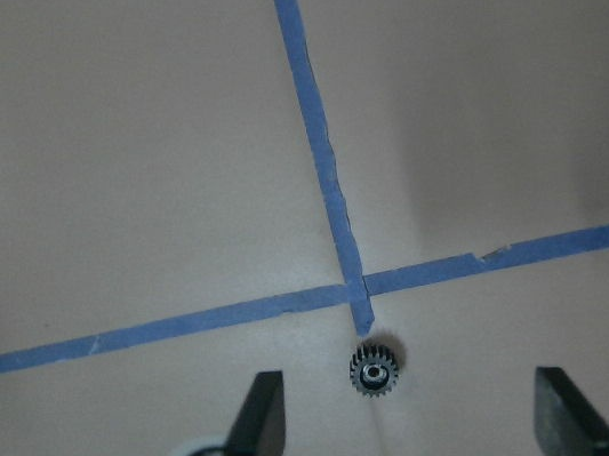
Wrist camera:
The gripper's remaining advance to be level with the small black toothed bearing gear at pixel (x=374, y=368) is 8.1 centimetres.
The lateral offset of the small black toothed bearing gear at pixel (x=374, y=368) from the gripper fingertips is 0.9 centimetres to the left.
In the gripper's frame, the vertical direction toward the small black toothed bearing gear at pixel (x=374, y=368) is down.
